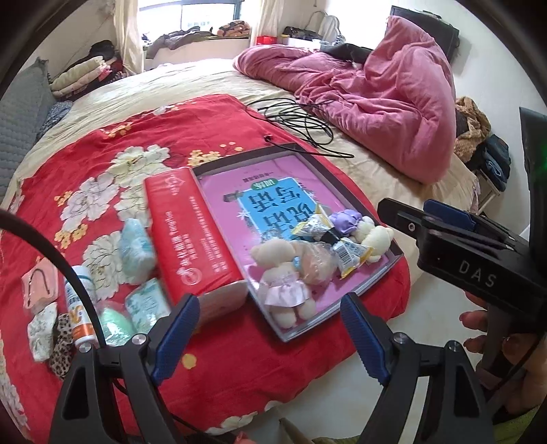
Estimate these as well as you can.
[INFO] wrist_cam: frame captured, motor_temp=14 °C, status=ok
**Question:** How far off is the spot at (x=287, y=294) from whoever took this picture? Roughly is fine.
**Answer:** 0.22 m

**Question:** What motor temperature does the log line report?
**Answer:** The log line reports a motor temperature of 14 °C.

**Question:** Range to the surface at (x=299, y=119)? Roughly is fine.
**Answer:** 0.57 m

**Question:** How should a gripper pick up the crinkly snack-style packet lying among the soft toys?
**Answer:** Pinch it gently by an edge so that it isn't crushed.

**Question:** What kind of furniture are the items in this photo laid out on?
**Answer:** A bed with a floral cover

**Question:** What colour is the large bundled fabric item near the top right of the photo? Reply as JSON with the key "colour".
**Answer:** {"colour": "pink"}

